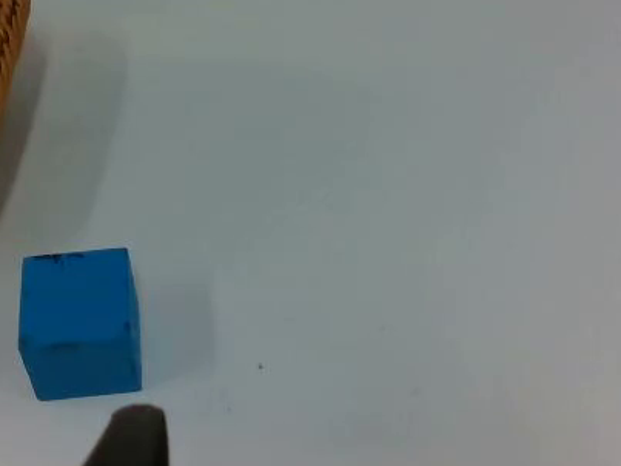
The distance from the camera to the blue cube at x=77, y=329 comes out to 0.401 m.
Edge to edge, the blue cube at x=77, y=329 spans 0.051 m.
